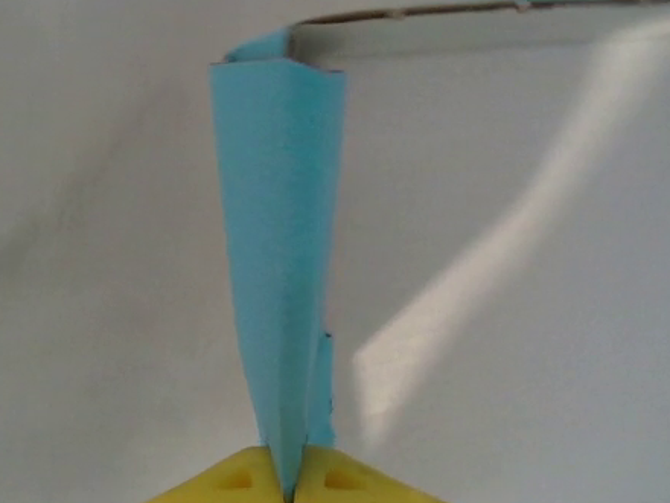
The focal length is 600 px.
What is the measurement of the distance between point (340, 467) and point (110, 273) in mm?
165

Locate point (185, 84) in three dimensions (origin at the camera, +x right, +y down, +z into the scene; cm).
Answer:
(-6.3, -7.0, 24.7)

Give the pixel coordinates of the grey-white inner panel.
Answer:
[539,244]

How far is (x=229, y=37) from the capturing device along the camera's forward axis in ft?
0.848

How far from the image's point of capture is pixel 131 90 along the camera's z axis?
23.9cm

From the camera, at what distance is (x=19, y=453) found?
0.198 metres

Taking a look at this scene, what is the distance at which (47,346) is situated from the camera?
0.208m

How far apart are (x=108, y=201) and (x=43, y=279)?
0.038 meters

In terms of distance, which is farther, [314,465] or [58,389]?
[58,389]

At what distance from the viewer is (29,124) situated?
0.222 m

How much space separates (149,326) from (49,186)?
0.066m

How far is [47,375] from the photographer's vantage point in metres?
0.206

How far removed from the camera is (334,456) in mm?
85

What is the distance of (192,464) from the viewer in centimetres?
21.7

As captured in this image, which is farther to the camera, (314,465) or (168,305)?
(168,305)

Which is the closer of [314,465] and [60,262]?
[314,465]

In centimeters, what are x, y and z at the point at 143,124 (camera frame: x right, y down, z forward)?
(-7.8, -5.2, 23.8)

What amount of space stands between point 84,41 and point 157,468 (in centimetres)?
17.1
